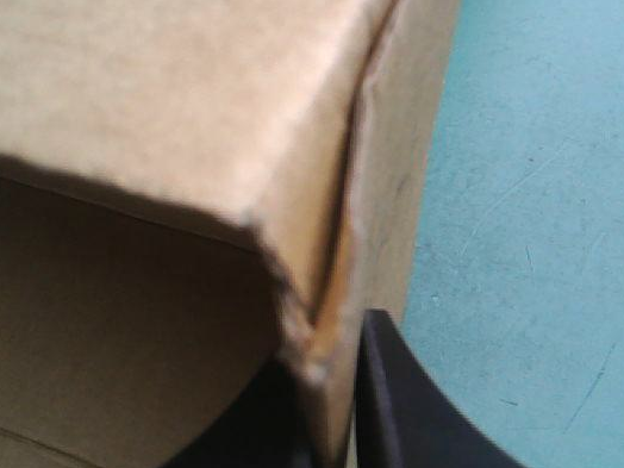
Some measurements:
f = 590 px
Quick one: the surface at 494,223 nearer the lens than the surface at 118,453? No.
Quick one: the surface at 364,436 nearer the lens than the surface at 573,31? Yes.
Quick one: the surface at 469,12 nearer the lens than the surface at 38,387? No.
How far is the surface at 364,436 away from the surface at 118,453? Approx. 145 mm.
